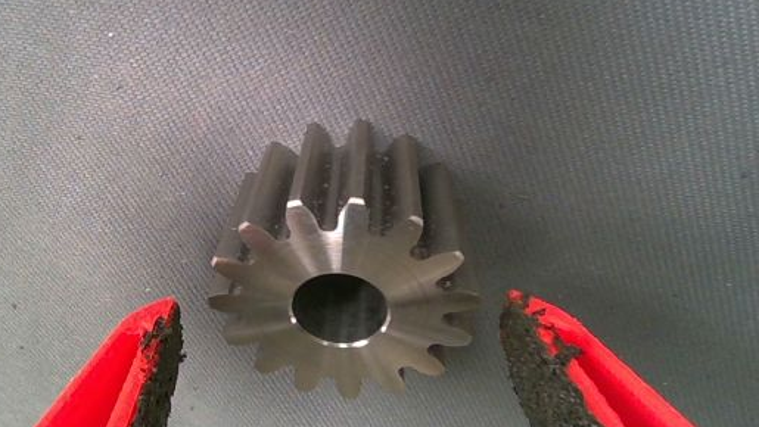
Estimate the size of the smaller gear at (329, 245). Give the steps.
Physical span: about 4.1 cm
Opposite edges: (303, 138), (363, 382)
Apparent span = sqrt((363 - 303)^2 + (382 - 138)^2) = 251 px
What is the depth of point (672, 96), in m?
0.087
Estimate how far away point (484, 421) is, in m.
0.132
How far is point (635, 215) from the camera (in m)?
0.099
